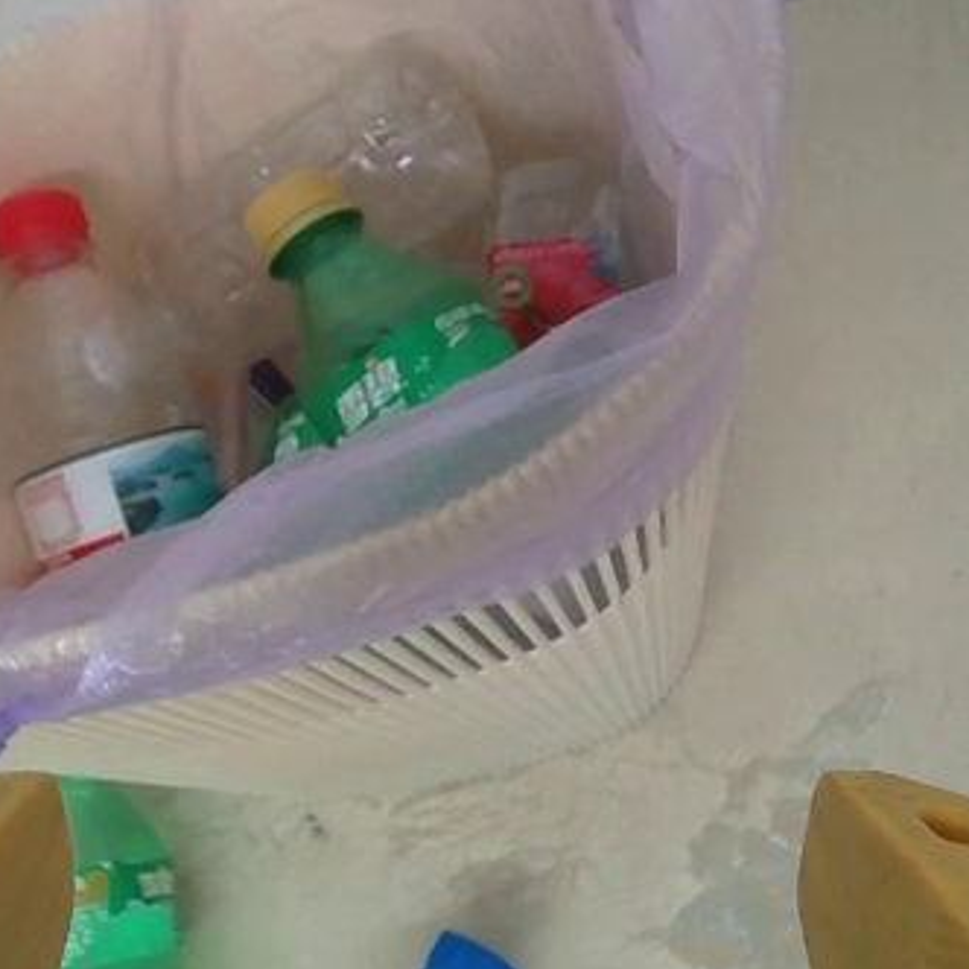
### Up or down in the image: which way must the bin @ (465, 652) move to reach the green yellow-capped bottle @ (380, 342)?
up

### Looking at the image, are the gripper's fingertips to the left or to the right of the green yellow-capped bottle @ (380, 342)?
right

